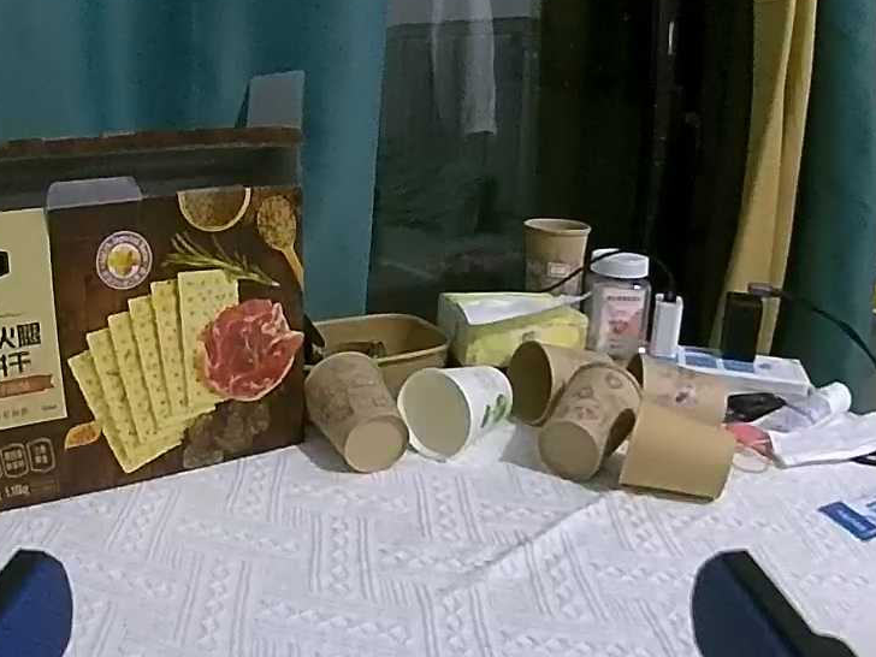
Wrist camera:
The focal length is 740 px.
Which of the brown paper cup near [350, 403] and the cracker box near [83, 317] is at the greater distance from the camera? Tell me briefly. The brown paper cup is more distant.
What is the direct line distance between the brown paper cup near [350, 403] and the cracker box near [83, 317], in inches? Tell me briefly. The distance is about 9 inches.
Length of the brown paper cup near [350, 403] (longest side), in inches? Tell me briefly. Looks like 4 inches.
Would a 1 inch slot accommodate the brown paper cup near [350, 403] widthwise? No
